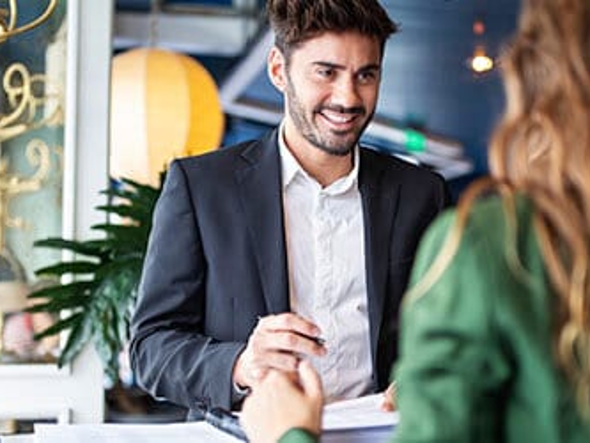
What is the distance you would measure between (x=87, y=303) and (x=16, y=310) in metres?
0.35

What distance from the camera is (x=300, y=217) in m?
1.90

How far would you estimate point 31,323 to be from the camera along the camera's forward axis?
11.2 ft

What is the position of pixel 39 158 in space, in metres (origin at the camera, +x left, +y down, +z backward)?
(0.66, -0.16, -3.37)

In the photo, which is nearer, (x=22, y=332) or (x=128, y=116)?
(x=22, y=332)

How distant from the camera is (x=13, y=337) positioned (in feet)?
11.0

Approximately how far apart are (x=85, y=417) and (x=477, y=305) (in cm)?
264

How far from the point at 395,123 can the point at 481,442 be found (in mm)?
8590

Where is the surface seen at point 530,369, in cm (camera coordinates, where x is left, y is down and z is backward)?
(-15, 9, -79)

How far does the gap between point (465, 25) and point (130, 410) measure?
2744 mm

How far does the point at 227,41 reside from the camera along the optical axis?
815cm

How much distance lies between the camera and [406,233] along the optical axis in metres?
1.88

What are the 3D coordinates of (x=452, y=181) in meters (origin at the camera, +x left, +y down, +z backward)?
(-1.31, -0.33, -10.67)

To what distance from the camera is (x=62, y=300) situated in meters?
3.08

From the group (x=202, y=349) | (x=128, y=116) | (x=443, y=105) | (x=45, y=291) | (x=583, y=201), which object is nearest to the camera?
(x=583, y=201)

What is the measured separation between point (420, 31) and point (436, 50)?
0.57 meters

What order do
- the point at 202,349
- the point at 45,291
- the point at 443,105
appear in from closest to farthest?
1. the point at 202,349
2. the point at 45,291
3. the point at 443,105

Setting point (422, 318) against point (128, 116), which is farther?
point (128, 116)

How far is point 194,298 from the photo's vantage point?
1801 millimetres

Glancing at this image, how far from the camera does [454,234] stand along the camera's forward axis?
2.57 feet

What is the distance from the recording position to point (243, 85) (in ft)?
27.6

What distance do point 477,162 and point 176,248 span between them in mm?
8187

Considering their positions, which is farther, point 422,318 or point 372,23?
point 372,23
